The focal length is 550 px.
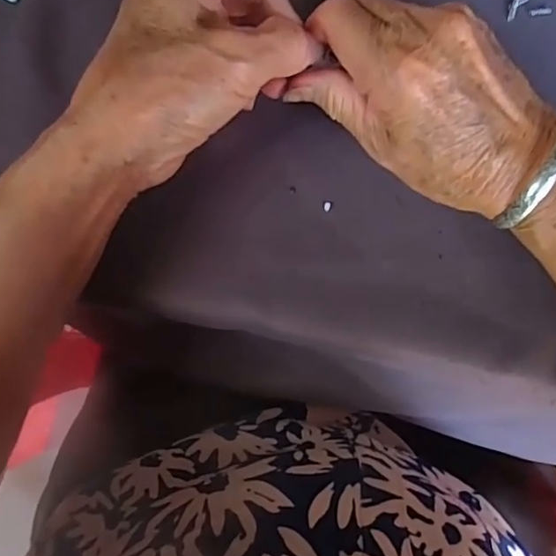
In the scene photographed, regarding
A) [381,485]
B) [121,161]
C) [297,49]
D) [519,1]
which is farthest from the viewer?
[519,1]

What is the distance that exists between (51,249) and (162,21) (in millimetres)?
95

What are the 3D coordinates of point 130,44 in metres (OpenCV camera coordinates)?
(-0.054, -0.085, 0.208)

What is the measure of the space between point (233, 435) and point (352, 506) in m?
0.084

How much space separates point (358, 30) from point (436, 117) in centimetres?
4.8

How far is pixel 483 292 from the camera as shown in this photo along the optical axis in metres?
0.281

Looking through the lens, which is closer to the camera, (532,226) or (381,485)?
(532,226)

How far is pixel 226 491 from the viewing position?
0.898 feet

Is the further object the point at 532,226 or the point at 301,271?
the point at 301,271

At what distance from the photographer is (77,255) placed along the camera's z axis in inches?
8.91

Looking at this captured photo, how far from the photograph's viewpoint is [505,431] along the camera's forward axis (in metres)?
0.329

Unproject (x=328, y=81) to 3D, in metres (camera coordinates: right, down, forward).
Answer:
(0.023, -0.088, 0.254)

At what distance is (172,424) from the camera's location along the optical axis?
0.336 m

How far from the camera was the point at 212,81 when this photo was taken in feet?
0.696

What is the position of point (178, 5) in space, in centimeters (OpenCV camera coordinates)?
(-3.7, -10.2, 21.4)

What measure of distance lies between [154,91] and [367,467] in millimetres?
205

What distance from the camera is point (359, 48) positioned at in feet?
0.765

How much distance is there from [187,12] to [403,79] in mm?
87

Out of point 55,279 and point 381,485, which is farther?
point 381,485

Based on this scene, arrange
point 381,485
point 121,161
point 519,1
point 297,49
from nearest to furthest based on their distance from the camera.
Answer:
1. point 121,161
2. point 297,49
3. point 381,485
4. point 519,1

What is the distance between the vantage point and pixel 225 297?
0.273m

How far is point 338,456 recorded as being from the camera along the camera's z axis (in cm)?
28.9

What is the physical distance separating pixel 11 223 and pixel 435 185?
0.177 m
